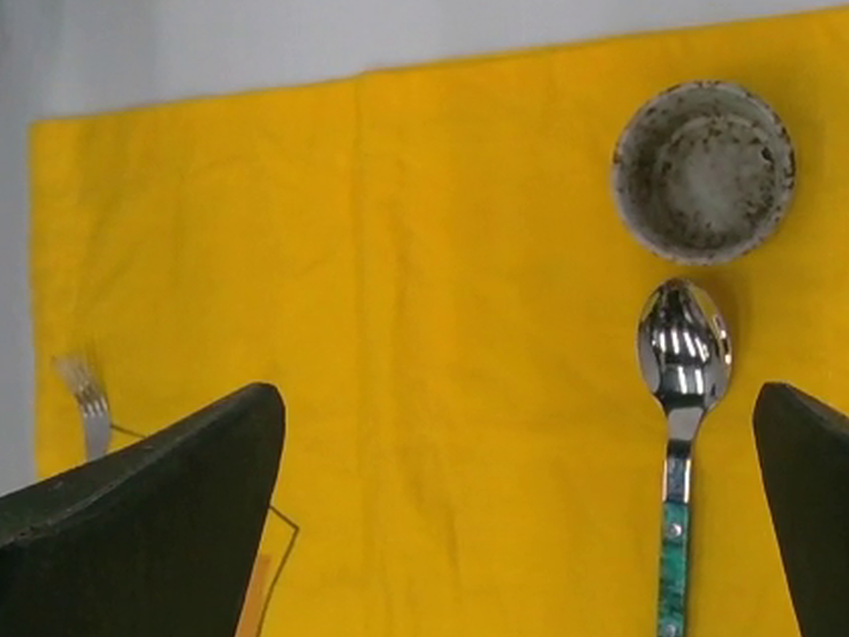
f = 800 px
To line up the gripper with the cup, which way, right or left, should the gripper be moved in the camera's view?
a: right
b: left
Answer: a
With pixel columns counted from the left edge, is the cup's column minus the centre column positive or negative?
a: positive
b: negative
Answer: a
